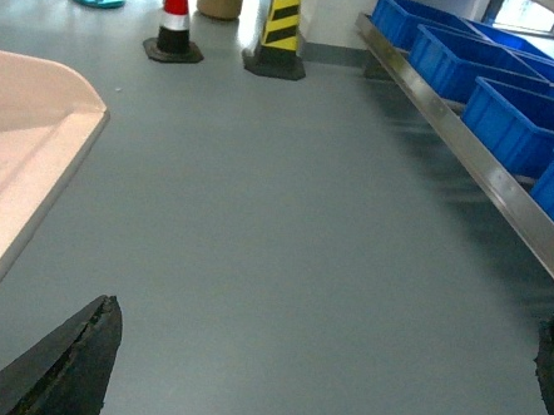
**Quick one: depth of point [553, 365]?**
Point [553, 365] appears at a camera distance of 9.2 cm.

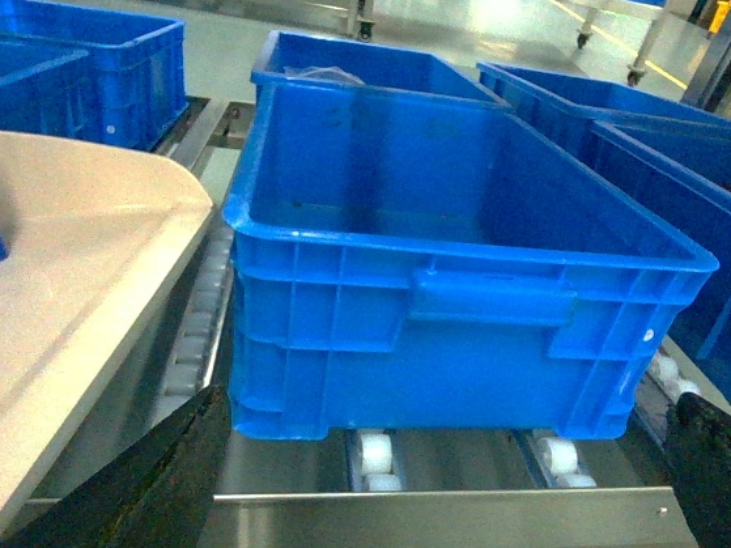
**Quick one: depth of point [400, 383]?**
Point [400, 383] appears at a camera distance of 36.8 cm.

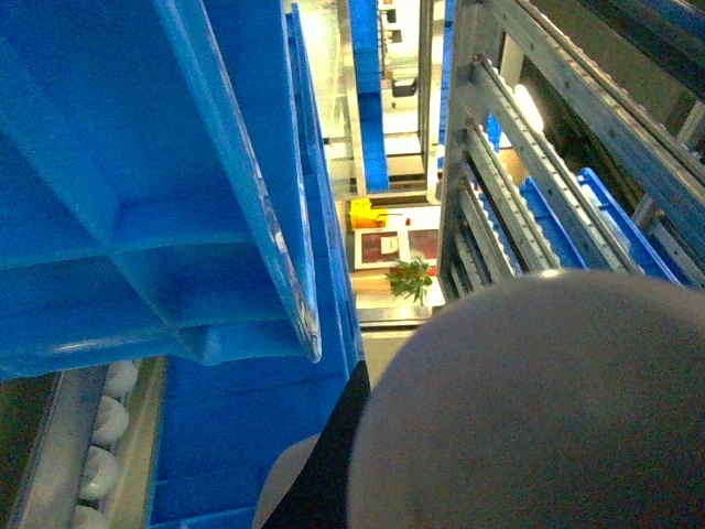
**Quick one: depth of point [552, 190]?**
Point [552, 190] appears at a camera distance of 64.1 cm.

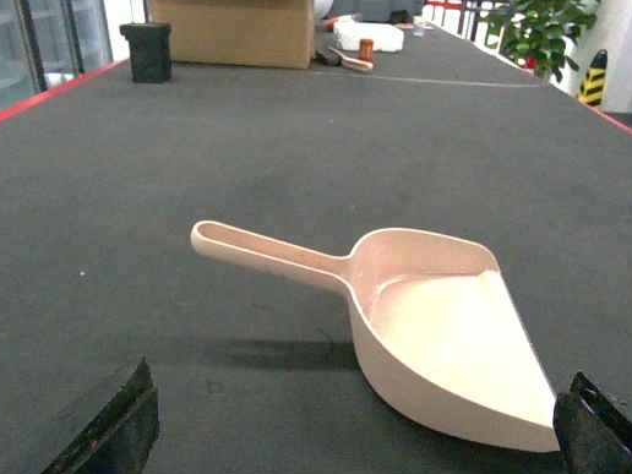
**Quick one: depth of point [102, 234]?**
Point [102, 234] appears at a camera distance of 57.8 cm.

